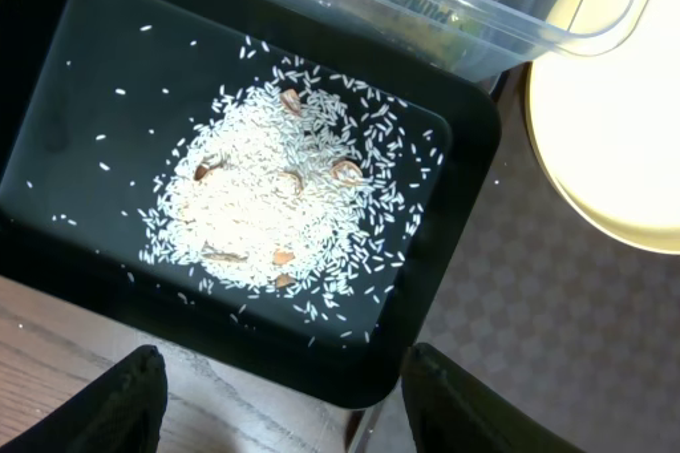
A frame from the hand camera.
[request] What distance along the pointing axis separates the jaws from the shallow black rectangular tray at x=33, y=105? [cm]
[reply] 19.1 centimeters or so.
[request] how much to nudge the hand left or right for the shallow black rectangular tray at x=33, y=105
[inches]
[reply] 5.9 inches to the left.
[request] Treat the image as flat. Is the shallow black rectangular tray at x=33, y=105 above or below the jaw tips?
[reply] The shallow black rectangular tray at x=33, y=105 appears above the jaw tips in the image.
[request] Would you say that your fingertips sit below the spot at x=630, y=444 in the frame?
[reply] No.
